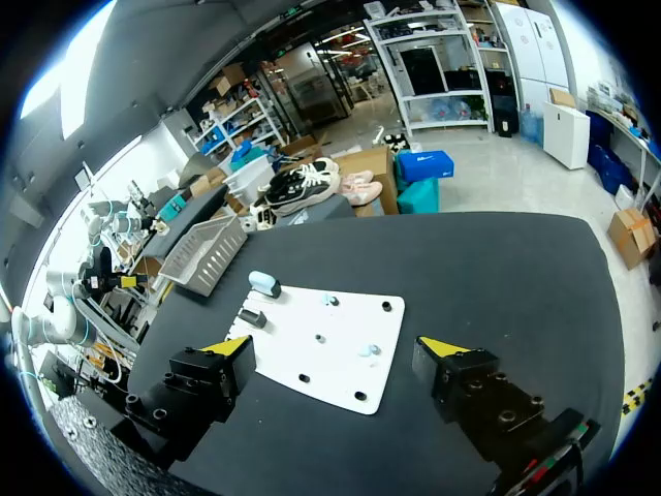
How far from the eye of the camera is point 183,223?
49.22 inches

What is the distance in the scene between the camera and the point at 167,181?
353.3cm

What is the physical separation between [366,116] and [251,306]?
15.564 feet

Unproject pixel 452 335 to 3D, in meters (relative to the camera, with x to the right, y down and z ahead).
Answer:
(0.143, 0.092, 0.226)

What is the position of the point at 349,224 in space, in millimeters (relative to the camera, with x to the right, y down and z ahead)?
(30, -72, 446)

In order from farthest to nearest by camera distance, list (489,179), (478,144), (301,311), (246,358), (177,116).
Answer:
1. (177,116)
2. (478,144)
3. (489,179)
4. (301,311)
5. (246,358)

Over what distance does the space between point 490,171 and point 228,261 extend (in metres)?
2.080

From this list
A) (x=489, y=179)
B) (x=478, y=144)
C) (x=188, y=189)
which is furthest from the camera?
(x=188, y=189)

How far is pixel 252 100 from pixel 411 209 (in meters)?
3.142

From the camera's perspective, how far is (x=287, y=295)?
37.2 centimetres

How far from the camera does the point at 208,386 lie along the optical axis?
0.056m

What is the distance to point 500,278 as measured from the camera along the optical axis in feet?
0.786

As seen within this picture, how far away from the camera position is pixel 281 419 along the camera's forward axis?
0.762ft

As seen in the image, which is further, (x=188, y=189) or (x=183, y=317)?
(x=188, y=189)

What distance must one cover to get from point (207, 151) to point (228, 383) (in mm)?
5166

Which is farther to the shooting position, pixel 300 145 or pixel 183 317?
pixel 300 145

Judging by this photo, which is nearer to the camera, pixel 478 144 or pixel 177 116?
pixel 478 144

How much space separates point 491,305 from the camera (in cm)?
22.5

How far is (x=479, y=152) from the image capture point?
67.49 inches

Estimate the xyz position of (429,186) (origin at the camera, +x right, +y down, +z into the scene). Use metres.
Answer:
(0.555, -0.431, 1.152)

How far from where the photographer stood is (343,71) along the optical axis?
3.993m

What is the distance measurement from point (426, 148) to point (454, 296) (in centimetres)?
245.5

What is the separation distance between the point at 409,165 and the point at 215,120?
389.9 cm
